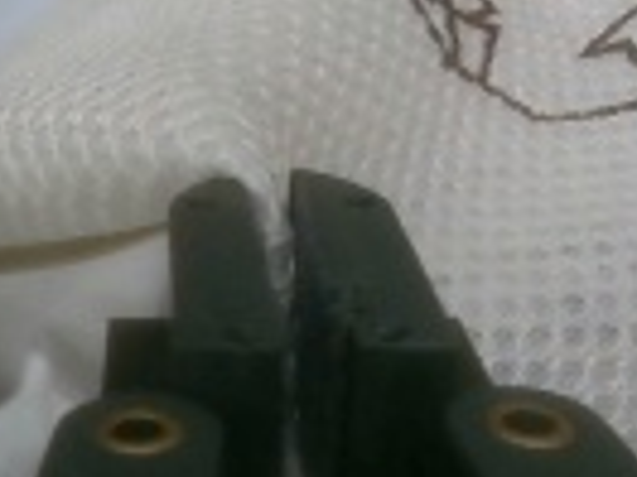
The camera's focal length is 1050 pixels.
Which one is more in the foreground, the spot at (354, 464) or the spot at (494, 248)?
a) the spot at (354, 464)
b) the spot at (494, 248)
a
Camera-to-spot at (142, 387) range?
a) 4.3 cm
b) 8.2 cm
b
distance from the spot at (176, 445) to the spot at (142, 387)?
1.3 cm
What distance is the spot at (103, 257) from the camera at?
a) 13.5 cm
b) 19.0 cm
a
